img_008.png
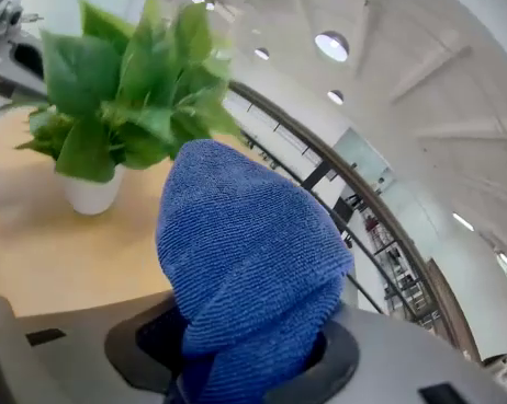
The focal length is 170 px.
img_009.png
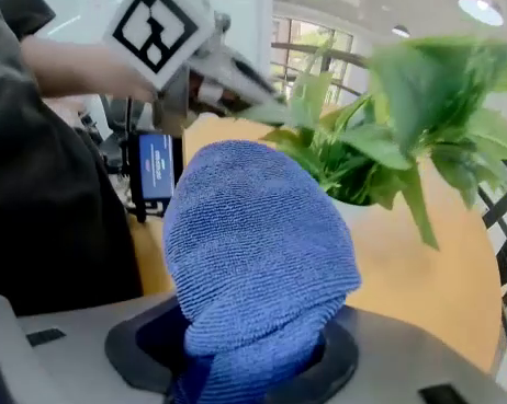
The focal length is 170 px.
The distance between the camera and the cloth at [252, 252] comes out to 72 mm.
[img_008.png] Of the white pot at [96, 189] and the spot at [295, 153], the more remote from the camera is the spot at [295, 153].
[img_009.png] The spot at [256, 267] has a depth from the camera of 68 mm.
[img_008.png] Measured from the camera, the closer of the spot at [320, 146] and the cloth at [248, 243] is the cloth at [248, 243].
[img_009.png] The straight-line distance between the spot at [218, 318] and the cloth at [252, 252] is 32 mm.
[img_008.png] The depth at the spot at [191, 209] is 79 mm.
